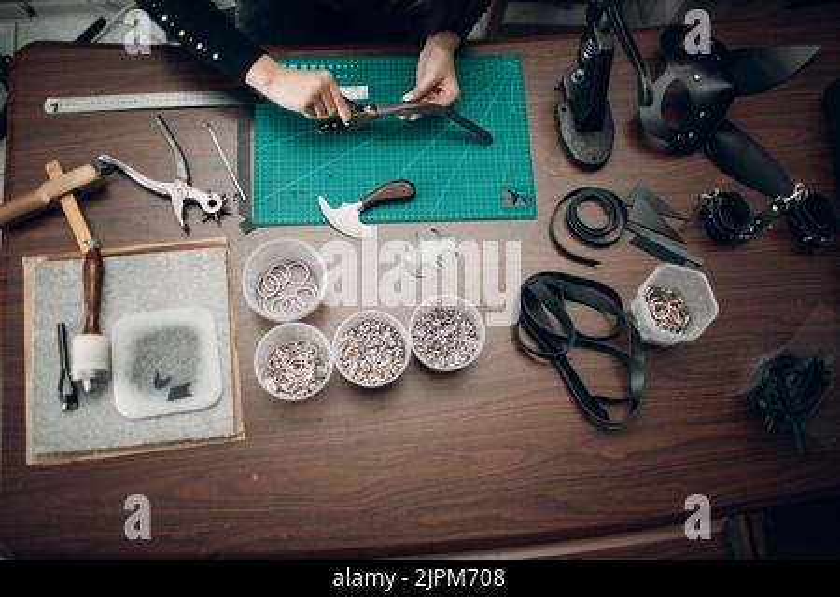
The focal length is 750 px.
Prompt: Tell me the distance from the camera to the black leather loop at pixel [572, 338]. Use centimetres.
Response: About 112.0 centimetres.

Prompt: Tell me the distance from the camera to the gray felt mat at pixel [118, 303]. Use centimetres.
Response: About 111.7 centimetres.

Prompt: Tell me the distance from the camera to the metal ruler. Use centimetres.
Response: About 120.6 centimetres.

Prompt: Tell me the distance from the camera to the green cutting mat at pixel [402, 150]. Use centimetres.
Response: About 122.0 centimetres.

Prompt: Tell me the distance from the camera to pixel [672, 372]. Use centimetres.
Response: About 114.5 centimetres.

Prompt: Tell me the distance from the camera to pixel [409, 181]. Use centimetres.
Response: About 119.8 centimetres.

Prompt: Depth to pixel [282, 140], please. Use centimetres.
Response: The camera is 120.8 centimetres from pixel [282, 140].

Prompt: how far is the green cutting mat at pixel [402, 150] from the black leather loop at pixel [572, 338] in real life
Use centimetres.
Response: Approximately 40.6 centimetres.

